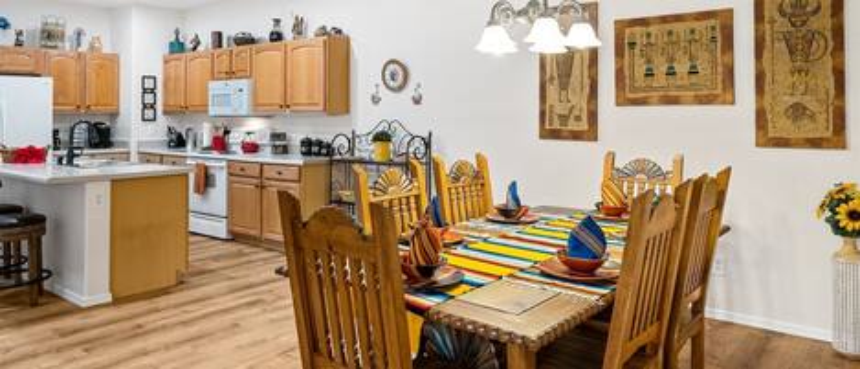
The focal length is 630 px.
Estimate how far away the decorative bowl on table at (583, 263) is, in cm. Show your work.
Opposite edges: (557, 256), (602, 265)
Physical size ~ 14.7 cm
Size in pixels = sqrt((602 - 557)**2 + (265 - 256)**2) = 46 px
Depth = focal length * physical size / size in pixels = 630 * 14.7 / 46 = 201.3 cm
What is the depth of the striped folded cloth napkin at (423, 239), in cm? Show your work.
Opposite edges: (425, 218), (425, 265)
Physical size ~ 14.4 cm
Size in pixels = 265 - 218 = 47 px
Depth = focal length * physical size / size in pixels = 630 * 14.4 / 47 = 193.0 cm
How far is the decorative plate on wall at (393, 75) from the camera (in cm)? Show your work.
Opposite edges: (394, 58), (394, 92)
Physical size ~ 30.4 cm
Size in pixels = 92 - 58 = 34 px
Depth = focal length * physical size / size in pixels = 630 * 30.4 / 34 = 563.3 cm
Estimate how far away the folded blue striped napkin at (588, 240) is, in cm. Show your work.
Opposite edges: (586, 215), (585, 259)
Physical size ~ 14.0 cm
Size in pixels = sqrt((586 - 585)**2 + (259 - 215)**2) = 44 px
Depth = focal length * physical size / size in pixels = 630 * 14.0 / 44 = 200.5 cm
